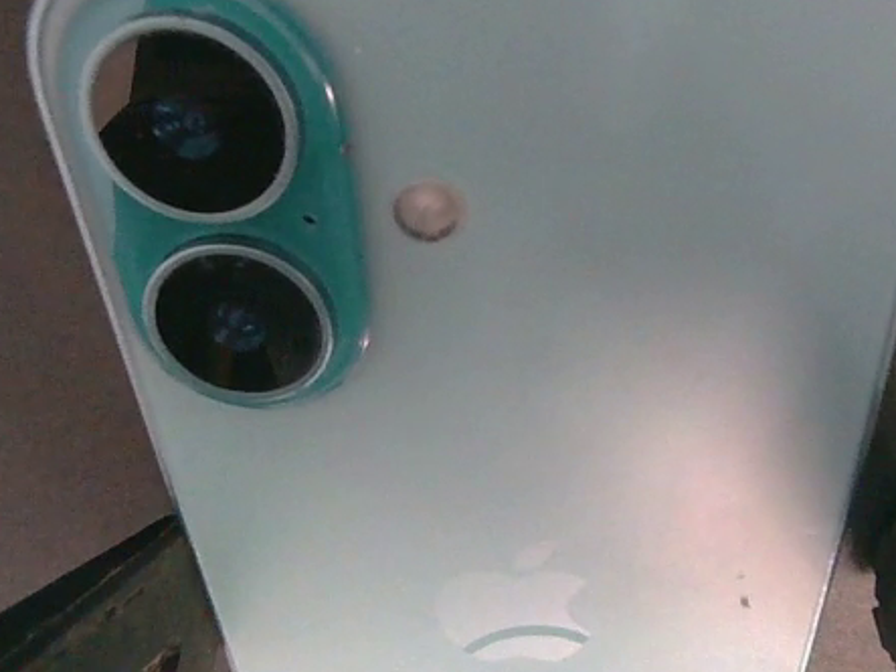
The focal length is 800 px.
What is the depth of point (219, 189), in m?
0.06
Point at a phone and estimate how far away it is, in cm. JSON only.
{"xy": [502, 231], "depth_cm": 6.6}
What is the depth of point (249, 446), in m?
0.08
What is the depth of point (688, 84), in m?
0.06
